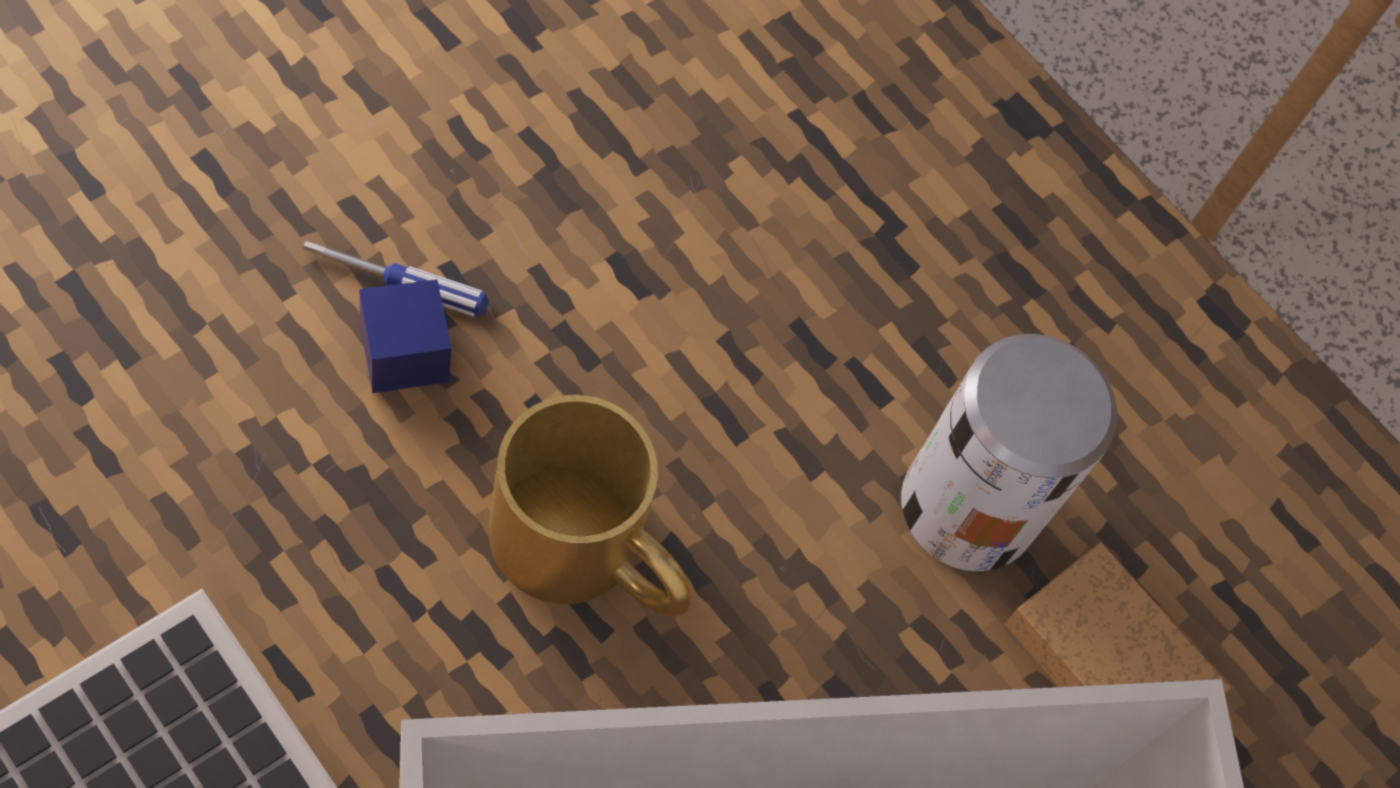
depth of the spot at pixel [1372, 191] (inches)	80.4
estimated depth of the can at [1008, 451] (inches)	32.3
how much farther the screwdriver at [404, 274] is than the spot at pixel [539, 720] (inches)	9.6
